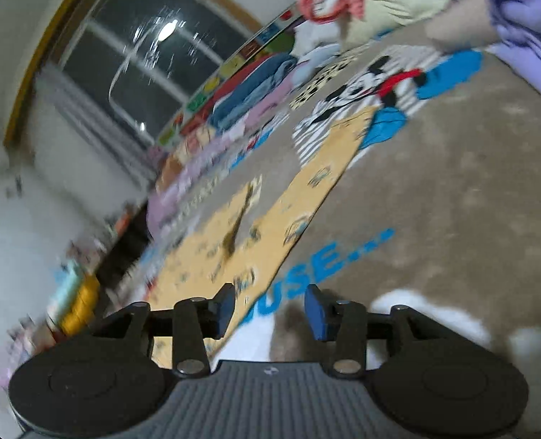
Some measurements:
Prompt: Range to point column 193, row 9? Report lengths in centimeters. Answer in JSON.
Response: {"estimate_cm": 141.0}

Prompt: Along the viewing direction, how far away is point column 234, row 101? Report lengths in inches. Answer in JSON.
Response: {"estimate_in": 51.7}

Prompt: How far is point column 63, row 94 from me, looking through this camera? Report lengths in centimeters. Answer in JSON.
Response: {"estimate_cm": 148.9}

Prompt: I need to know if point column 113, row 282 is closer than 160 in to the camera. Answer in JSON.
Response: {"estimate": true}

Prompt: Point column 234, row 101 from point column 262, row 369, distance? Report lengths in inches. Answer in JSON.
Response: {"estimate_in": 56.5}

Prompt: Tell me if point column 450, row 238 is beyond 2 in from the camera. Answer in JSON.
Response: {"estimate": true}

